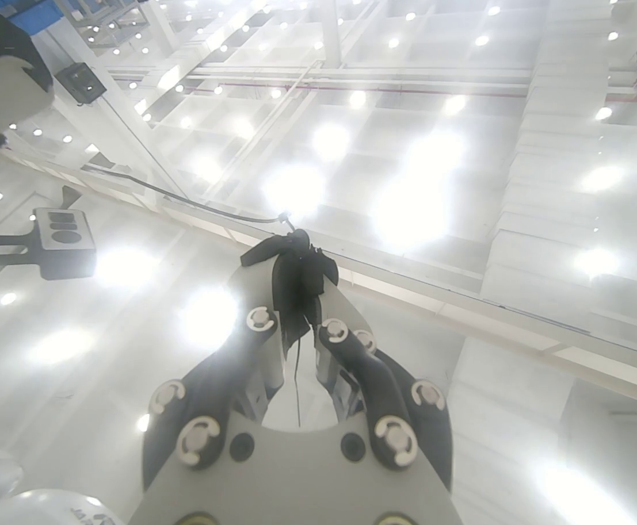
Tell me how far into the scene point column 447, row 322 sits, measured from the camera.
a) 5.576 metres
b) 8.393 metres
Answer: a) 5.576 metres
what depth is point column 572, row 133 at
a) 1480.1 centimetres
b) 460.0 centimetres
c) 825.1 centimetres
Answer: b) 460.0 centimetres
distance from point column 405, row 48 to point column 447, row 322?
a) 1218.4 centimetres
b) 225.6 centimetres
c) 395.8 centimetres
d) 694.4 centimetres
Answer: d) 694.4 centimetres
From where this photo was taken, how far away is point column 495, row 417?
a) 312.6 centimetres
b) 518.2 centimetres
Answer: b) 518.2 centimetres
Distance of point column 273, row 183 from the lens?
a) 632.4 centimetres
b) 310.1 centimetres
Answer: a) 632.4 centimetres
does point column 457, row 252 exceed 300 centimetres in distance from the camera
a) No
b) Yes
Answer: b) Yes
